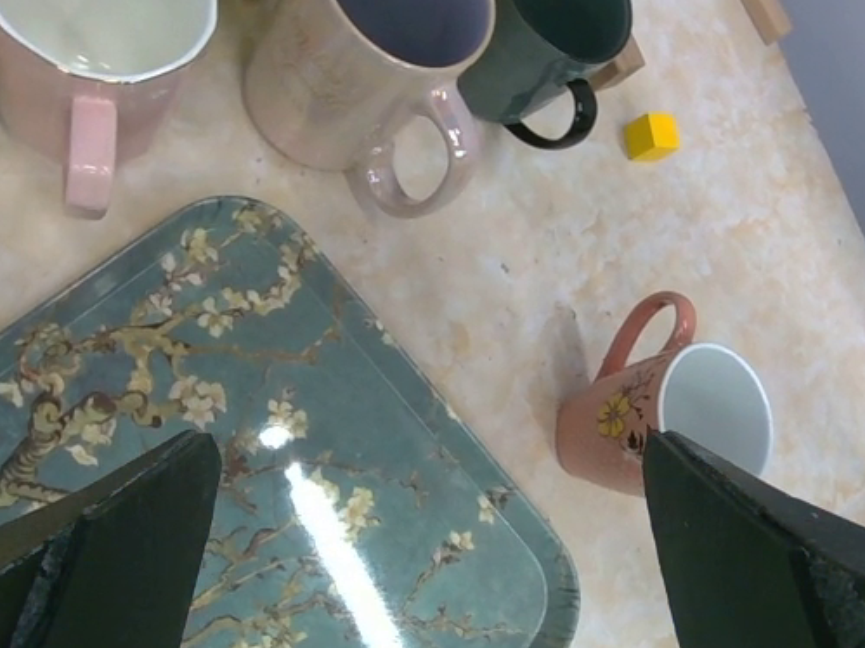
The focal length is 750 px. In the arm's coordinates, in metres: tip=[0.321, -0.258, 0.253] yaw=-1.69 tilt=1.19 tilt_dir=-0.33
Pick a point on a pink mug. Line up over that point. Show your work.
Pink mug: at (92, 7)
Going straight down, the gripper lands at: (198, 512)
Offset right in the image ≈ -0.073 m
Offset up in the image ≈ 0.209 m
Image right, in the arm's axes = (cos(yaw), sin(yaw)) = (cos(-1.69), sin(-1.69)) = (-0.119, -0.993)
Image up, in the arm's axes = (-sin(yaw), cos(yaw)) = (0.993, -0.119)
Move = offset right × image right + offset up × image up = -0.073 × (-0.119, -0.993) + 0.209 × (0.993, -0.119) = (0.216, 0.048) m
New position = tip + move = (0.321, -0.258) + (0.216, 0.048) = (0.537, -0.210) m
Length of the move = √(0.216² + 0.048²) = 0.221 m
Lined up before the move (within 0.02 m)? 0.221 ≥ 0.02, so no
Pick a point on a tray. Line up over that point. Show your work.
Tray: at (387, 603)
Going straight down, the gripper lands at: (198, 512)
Offset right in the image ≈ 0.098 m
Offset up in the image ≈ -0.042 m
Image right, in the arm's axes = (cos(yaw), sin(yaw)) = (cos(-1.69), sin(-1.69)) = (-0.119, -0.993)
Image up, in the arm's axes = (-sin(yaw), cos(yaw)) = (0.993, -0.119)
Move = offset right × image right + offset up × image up = 0.098 × (-0.119, -0.993) + (-0.042) × (0.993, -0.119) = (-0.053, -0.092) m
New position = tip + move = (0.321, -0.258) + (-0.053, -0.092) = (0.268, -0.350) m
Length of the move = √((-0.053)² + (-0.092)²) = 0.106 m
Lined up before the move (within 0.02 m)? 0.106 ≥ 0.02, so no
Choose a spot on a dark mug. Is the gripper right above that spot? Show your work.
Dark mug: at (520, 75)
Going straight down, the gripper lands at: (198, 512)
Offset right in the image ≈ 0.143 m
Offset up in the image ≈ 0.240 m
Image right, in the arm's axes = (cos(yaw), sin(yaw)) = (cos(-1.69), sin(-1.69)) = (-0.119, -0.993)
Image up, in the arm's axes = (-sin(yaw), cos(yaw)) = (0.993, -0.119)
Move = offset right × image right + offset up × image up = 0.143 × (-0.119, -0.993) + 0.240 × (0.993, -0.119) = (0.221, -0.171) m
New position = tip + move = (0.321, -0.258) + (0.221, -0.171) = (0.542, -0.429) m
Length of the move = √(0.221² + (-0.171)²) = 0.279 m
Lined up (within 0.02 m)? 0.279 ≥ 0.02, so no
